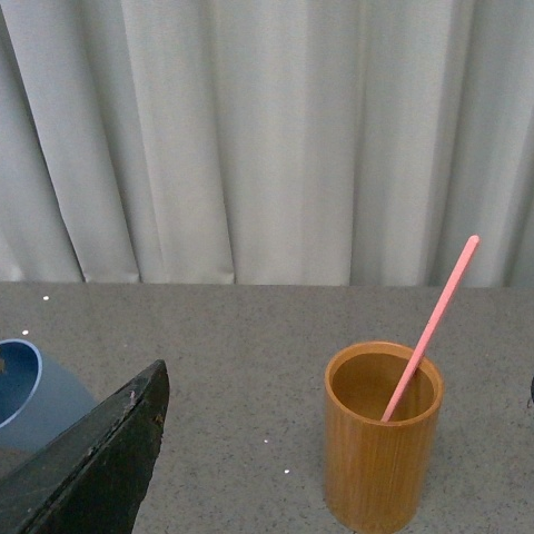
If the camera were level and pointing due north, would the blue cup be toward the west or east?
Options: west | east
west
If the light brown wooden holder at (375, 458) had to be moved to sit on the centre marker, should it go left or right?
Options: right | left
left
After a vertical flip (top swapped with bottom), which half of the image would the blue cup be in, right or left?
Options: left | right
left
